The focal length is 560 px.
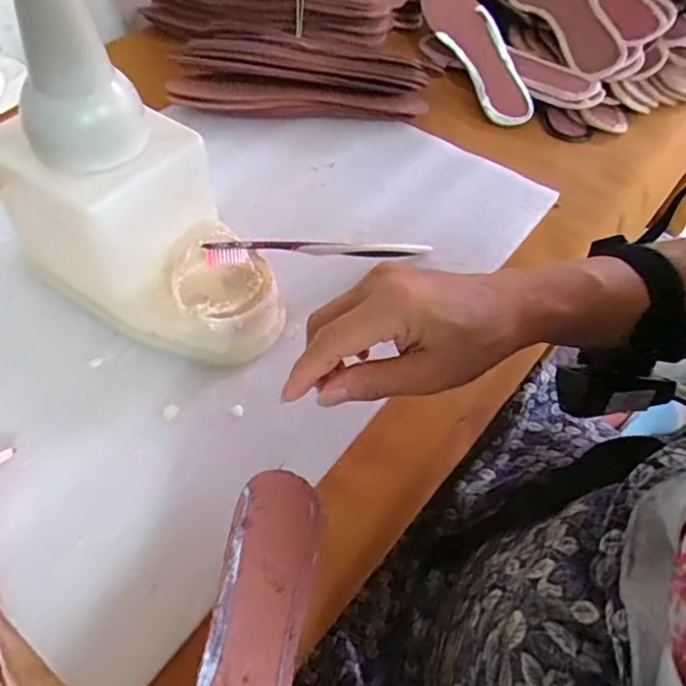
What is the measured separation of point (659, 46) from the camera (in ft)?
1.88

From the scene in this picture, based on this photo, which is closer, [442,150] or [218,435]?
[218,435]

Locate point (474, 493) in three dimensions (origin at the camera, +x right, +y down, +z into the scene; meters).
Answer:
(0.112, 0.128, 0.482)

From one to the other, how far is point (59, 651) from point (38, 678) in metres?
0.01

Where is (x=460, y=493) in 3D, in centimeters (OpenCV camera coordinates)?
(10.1, 12.9, 48.6)

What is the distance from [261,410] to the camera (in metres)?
0.37

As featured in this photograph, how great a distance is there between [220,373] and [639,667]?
28.4 cm

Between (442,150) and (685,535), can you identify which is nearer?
(685,535)

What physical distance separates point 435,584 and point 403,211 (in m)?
0.31

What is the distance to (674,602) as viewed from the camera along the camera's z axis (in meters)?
0.21

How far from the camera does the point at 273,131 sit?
21.49 inches

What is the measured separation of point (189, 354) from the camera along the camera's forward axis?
395mm

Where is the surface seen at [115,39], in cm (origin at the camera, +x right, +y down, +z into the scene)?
(-26.6, -35.5, 64.9)

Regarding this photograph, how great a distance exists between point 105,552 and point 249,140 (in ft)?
1.24

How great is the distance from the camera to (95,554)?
0.32 m

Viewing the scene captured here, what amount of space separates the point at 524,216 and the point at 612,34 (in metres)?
0.23

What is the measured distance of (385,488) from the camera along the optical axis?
1.229 feet

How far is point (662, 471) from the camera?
0.24 metres

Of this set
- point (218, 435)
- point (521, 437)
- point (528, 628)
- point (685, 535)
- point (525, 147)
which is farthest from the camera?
point (525, 147)

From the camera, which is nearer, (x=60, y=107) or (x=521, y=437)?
(x=60, y=107)

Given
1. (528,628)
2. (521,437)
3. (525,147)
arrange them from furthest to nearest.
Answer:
(525,147), (521,437), (528,628)

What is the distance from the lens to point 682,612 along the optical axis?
20.6 cm

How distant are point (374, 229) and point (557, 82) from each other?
0.906 ft
